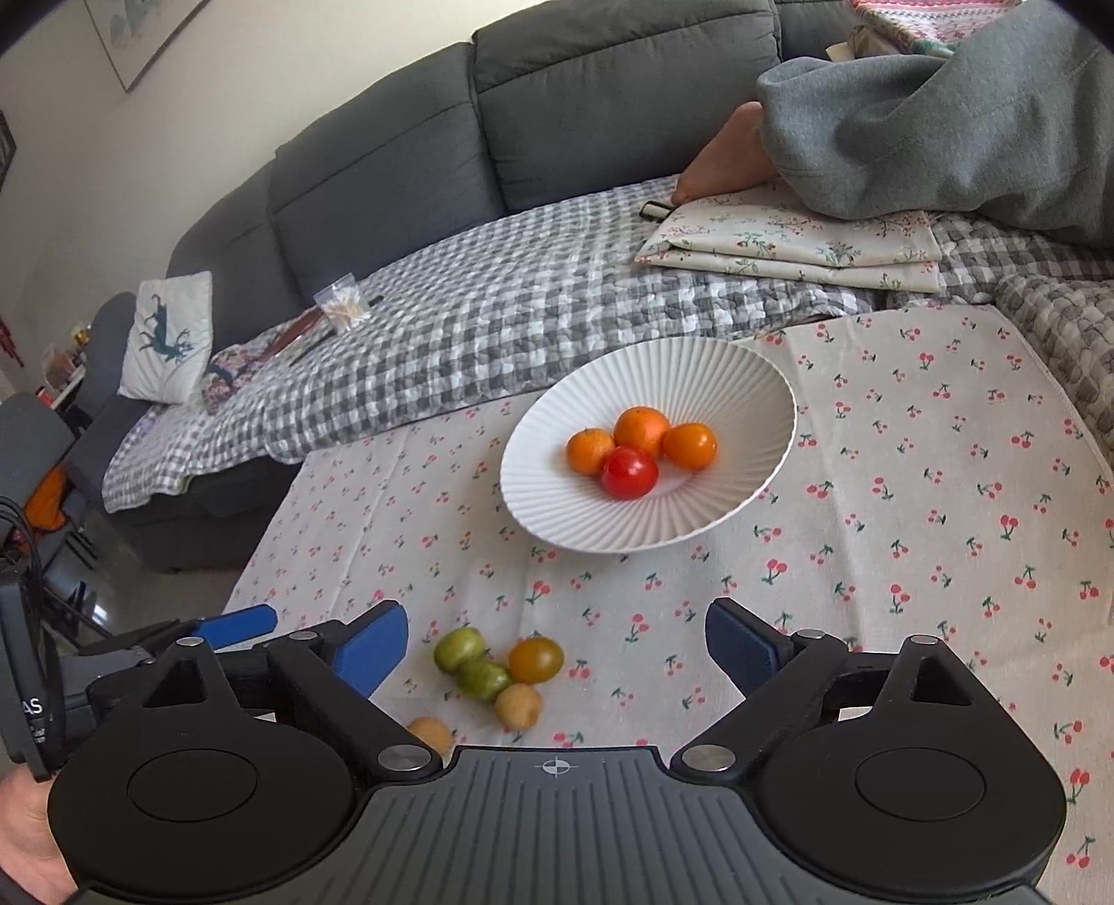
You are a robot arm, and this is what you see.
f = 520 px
Ignore everything else; how wide is the red cherry tomato at (628, 475)?
about 3.7 centimeters
Say the depth of the floral cloth at (759, 230).
about 44.3 centimeters
What depth does the camera see the white ribbed ceramic plate at (721, 384) at?
about 37.8 centimeters
Please tell me the depth of the red cherry tomato at (628, 475) as seen from the camera.
about 34.4 centimeters
